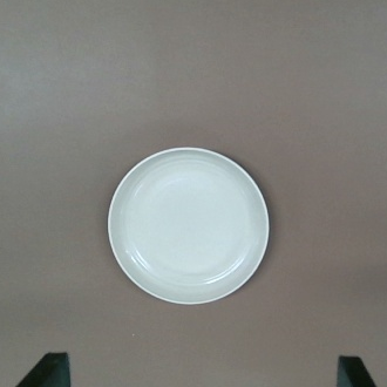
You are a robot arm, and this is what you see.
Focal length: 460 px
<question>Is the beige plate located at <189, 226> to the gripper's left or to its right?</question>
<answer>left</answer>
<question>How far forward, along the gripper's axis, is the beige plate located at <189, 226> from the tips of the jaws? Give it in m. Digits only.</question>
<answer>0.415</answer>
